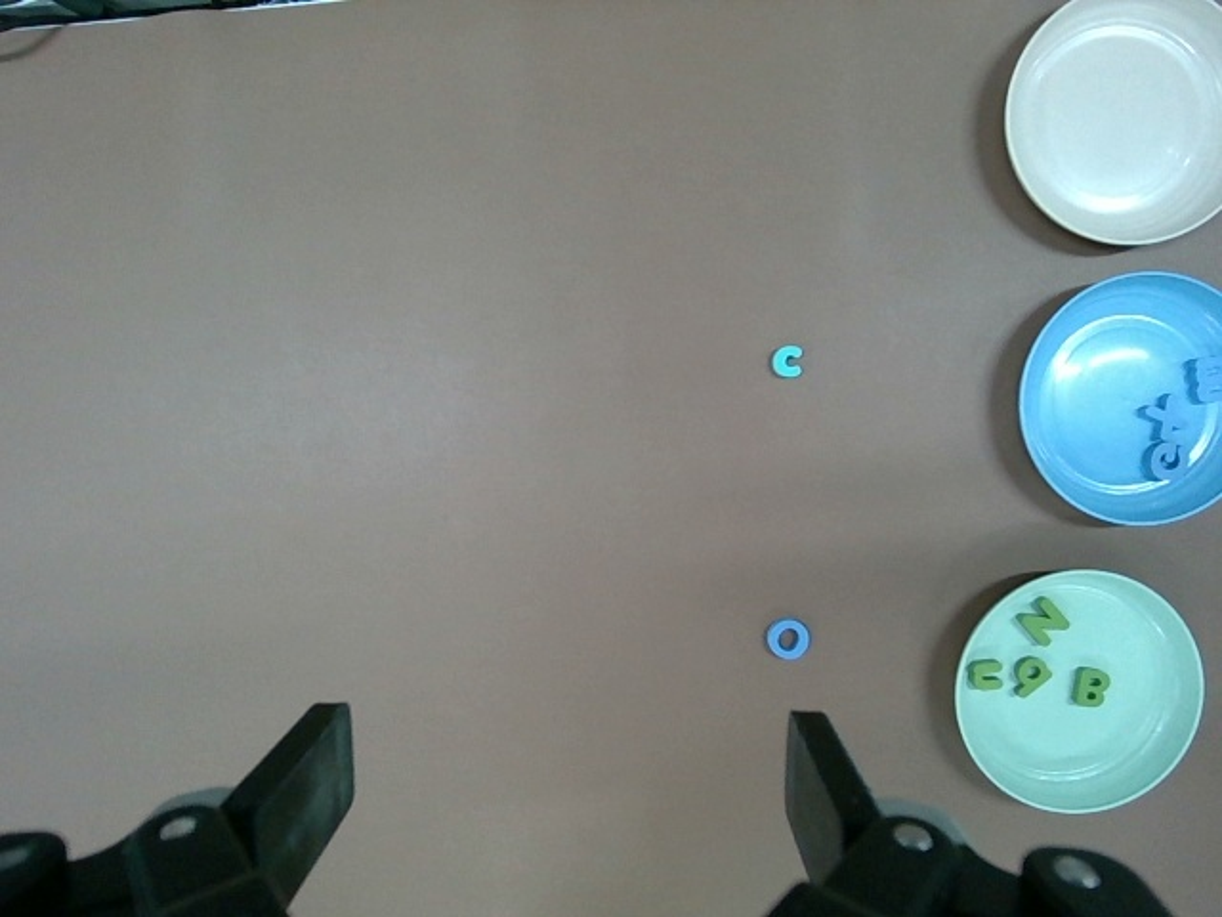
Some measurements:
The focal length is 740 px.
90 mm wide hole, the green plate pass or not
no
